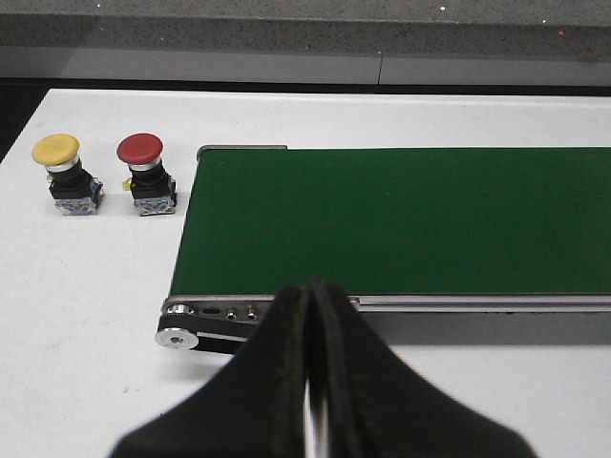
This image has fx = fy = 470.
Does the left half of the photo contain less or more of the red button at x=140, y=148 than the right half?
More
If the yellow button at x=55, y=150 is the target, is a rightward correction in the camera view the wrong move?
Yes
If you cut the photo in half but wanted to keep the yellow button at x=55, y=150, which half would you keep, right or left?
Left
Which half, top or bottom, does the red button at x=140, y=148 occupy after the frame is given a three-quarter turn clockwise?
Bottom
